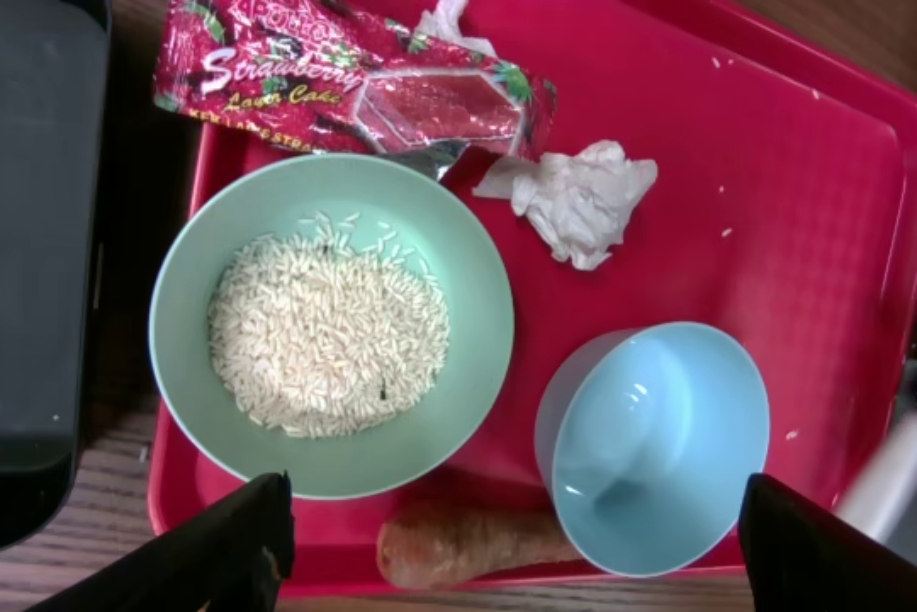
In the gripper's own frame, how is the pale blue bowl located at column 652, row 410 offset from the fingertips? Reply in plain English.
The gripper should go 7.1 centimeters right, 10.7 centimeters down and 17.0 centimeters forward.

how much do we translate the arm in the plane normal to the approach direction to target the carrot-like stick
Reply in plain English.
Adjust 3.0 centimeters left and 11.2 centimeters down.

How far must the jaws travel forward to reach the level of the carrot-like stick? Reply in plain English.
About 8.7 centimeters.

